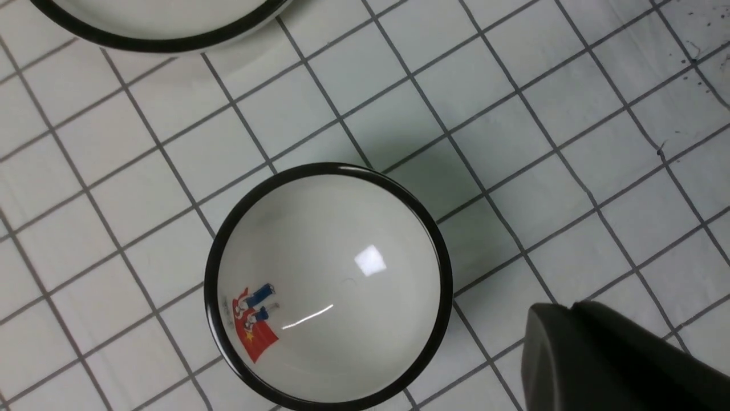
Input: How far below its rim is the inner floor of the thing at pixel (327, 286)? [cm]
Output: 4
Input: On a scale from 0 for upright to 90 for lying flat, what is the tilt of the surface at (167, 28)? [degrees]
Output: 69
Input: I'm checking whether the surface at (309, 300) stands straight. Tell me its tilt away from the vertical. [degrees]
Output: 83
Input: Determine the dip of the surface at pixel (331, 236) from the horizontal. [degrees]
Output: 28
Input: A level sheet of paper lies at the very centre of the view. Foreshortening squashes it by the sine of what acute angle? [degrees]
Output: 85
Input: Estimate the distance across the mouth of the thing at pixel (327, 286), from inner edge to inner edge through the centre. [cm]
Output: 10
